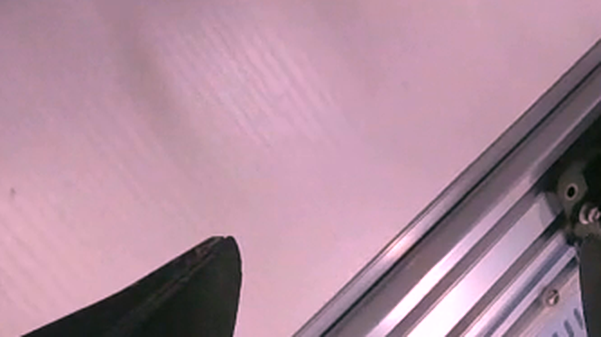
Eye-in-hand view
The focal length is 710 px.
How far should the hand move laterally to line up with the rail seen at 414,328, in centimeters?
right: 0.4
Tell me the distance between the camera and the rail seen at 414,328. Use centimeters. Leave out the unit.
35.9
